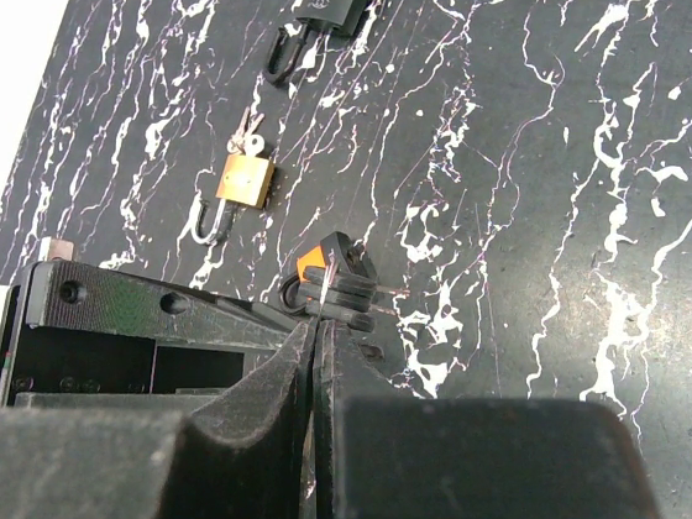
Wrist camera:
Operator: How far away from the viewer does the point at 472,125 sit in cm?
Robot: 33.5 centimetres.
Operator: is the point at 163,273 further away than 90 centimetres from cam
Yes or no?
Robot: No.
Operator: what is distance between the point at 472,125 and the point at 591,16
Measure in cm.
Robot: 9.6 centimetres.
Operator: Which is farther from the spot the photo was taken from, the point at 221,457 or the point at 300,200?
Robot: The point at 300,200.
Operator: Given 20 centimetres, is the point at 61,389 nearer the camera than that? Yes or no?
Robot: Yes.
Operator: Estimate the camera's range to the point at 591,16. Measure in cm.
Robot: 31.1 centimetres.
Operator: depth from camera for the point at 43,140
Measure in cm.
Robot: 59.9 centimetres.
